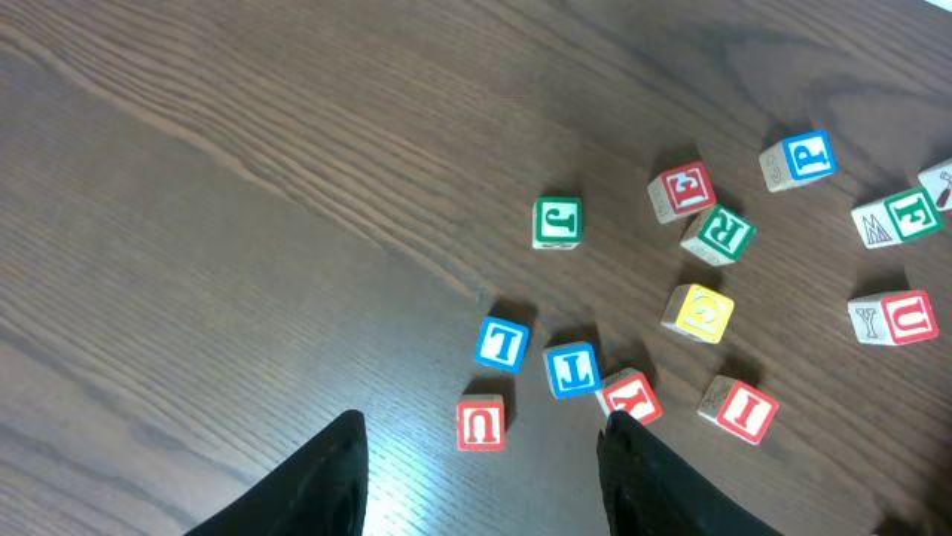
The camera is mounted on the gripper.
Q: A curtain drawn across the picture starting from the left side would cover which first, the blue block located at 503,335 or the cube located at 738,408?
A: The blue block
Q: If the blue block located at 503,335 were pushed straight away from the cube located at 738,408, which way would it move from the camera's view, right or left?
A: Left
